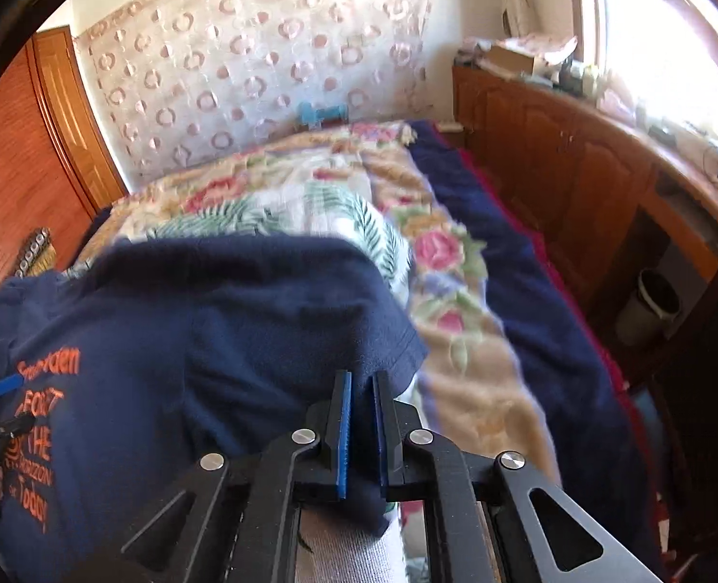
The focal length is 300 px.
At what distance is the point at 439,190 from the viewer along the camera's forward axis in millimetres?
753

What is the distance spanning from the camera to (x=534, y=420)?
0.36m

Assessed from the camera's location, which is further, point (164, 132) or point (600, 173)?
point (164, 132)

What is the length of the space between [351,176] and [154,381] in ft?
2.67

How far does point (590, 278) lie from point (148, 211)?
67.83 inches

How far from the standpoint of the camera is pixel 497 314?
1.636 ft

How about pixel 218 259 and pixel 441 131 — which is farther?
pixel 441 131

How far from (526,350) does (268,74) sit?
1.91m

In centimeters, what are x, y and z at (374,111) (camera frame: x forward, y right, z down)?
(166.0, 9.2, -114.9)

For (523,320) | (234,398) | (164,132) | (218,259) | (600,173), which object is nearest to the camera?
(234,398)

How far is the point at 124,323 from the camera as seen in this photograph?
0.610 ft

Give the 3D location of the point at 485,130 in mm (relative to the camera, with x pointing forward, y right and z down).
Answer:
(1398, 698, -908)

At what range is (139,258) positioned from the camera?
211 millimetres

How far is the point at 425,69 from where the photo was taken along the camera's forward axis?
1470 millimetres

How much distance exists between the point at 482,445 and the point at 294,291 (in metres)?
0.36

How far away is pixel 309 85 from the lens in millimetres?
1506

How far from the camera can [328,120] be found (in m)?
1.56

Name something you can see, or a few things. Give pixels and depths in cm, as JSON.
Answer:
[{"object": "floral bedspread", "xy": [459, 323], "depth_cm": 50.7}]
